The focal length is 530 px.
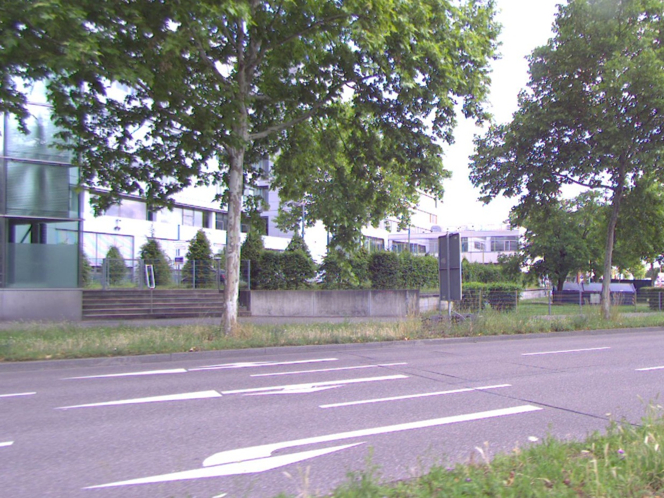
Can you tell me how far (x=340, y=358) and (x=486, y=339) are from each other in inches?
211

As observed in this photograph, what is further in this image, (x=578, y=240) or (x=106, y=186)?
(x=578, y=240)

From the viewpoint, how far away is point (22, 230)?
20369 mm

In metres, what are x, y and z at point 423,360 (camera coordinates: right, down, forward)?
(1.79, 2.08, 10.03)

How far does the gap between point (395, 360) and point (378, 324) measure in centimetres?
526

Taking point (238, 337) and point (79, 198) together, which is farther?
point (79, 198)

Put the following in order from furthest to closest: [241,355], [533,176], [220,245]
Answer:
[220,245] → [533,176] → [241,355]

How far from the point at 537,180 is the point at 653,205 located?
5.13m

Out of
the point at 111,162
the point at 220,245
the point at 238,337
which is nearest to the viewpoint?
the point at 238,337

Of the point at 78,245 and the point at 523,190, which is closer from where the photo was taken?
the point at 78,245

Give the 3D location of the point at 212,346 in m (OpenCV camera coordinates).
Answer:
(-2.60, 2.07, 12.05)

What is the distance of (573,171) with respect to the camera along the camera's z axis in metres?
23.8

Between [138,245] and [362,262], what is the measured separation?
73.1ft

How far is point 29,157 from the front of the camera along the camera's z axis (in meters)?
20.6

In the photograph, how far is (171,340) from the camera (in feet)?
41.2

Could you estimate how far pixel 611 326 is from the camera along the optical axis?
17.1 meters

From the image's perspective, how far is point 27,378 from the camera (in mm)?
9159

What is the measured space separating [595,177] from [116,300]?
67.6ft

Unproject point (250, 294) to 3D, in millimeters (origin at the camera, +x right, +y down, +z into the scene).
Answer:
(-3539, 1986, 24145)

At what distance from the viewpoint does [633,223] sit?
23.5 metres

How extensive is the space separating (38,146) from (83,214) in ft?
8.75

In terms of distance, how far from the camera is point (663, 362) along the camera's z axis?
8.93 meters

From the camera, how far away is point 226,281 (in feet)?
88.3
